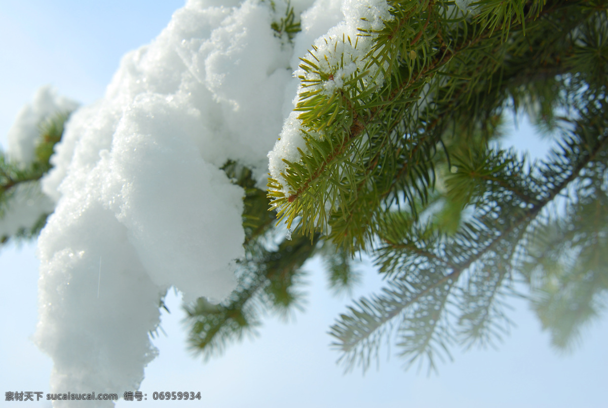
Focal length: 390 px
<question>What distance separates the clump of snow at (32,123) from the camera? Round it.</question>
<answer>Roughly 33 cm.</answer>
